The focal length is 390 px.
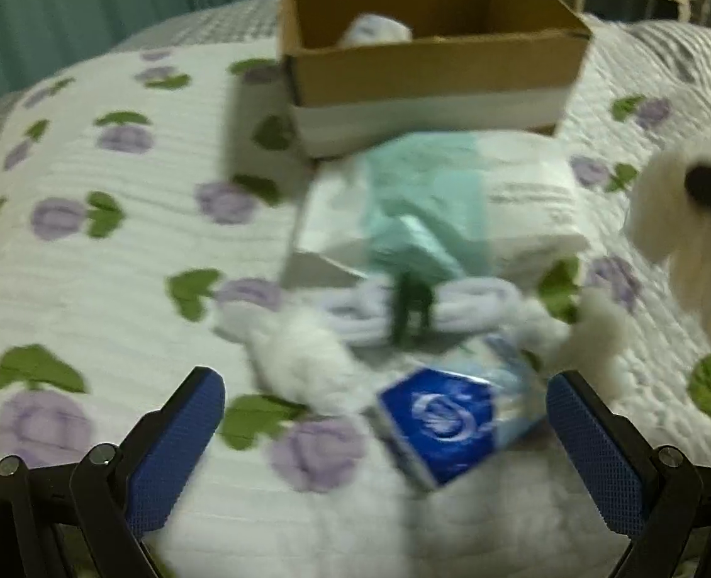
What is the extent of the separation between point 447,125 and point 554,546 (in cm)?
26.2

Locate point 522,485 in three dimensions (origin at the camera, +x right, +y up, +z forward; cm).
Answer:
(7.6, -9.4, 15.3)

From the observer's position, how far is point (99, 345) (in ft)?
0.49

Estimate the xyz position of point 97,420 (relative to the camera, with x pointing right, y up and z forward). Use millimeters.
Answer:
(-102, -53, 122)

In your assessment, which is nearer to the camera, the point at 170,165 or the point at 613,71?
the point at 170,165

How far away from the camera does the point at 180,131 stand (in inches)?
11.17

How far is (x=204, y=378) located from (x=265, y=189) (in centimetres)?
20.3

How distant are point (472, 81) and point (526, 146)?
5.6 centimetres

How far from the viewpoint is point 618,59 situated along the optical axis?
29.4cm

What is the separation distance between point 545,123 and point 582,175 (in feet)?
0.17

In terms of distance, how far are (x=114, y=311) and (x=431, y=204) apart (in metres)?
0.18

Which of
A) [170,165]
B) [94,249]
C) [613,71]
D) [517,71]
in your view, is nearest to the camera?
[94,249]

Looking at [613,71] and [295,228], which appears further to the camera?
[613,71]

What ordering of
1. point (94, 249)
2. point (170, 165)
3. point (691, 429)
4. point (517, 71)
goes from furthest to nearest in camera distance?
1. point (170, 165)
2. point (517, 71)
3. point (94, 249)
4. point (691, 429)

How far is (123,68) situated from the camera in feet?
1.07

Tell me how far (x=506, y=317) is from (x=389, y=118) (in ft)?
0.49

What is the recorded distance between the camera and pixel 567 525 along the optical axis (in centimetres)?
13.5

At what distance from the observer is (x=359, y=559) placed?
121mm

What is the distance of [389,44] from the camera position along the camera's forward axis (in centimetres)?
19.0

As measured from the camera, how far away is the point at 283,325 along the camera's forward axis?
177 mm

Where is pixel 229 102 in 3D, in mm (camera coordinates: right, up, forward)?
(-120, 170, 318)

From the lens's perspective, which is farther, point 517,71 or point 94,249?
point 517,71

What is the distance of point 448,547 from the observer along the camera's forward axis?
136 millimetres
